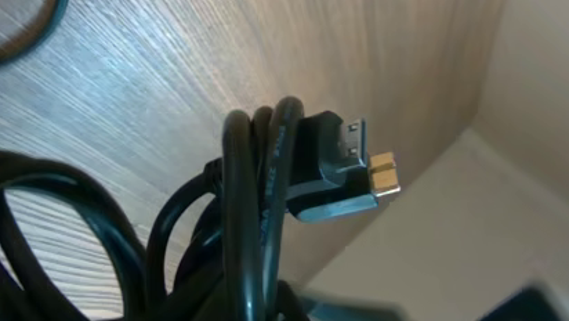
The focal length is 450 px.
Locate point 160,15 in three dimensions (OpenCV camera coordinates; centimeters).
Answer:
(-7.1, -8.3, 25.1)

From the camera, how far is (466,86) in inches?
29.08

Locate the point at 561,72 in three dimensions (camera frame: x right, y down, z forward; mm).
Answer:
(381, -122, 633)

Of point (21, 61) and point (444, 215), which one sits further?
point (444, 215)

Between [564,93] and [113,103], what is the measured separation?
0.641 m

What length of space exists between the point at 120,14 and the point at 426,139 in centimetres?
65.5

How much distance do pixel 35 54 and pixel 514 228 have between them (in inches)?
35.59

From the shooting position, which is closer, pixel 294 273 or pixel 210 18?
pixel 210 18

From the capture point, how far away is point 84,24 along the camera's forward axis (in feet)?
0.729

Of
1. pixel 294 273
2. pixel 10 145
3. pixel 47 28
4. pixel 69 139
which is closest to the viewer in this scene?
pixel 47 28

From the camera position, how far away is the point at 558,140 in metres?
0.753

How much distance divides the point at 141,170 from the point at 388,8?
0.876ft

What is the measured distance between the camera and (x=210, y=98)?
33.2 centimetres

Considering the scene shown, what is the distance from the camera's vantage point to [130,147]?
309 mm

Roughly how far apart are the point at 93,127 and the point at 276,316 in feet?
0.767

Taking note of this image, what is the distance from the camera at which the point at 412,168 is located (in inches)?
34.39

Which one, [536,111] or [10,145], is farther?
[536,111]

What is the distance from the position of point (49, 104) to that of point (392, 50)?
0.354 metres

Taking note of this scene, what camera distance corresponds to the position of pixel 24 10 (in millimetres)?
197

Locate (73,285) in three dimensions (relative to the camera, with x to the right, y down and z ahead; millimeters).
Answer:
(-181, 107, 378)

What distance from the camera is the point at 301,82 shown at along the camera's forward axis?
1.319ft

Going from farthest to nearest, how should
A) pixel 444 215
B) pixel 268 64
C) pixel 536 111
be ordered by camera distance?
pixel 444 215, pixel 536 111, pixel 268 64

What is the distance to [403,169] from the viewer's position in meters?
0.835
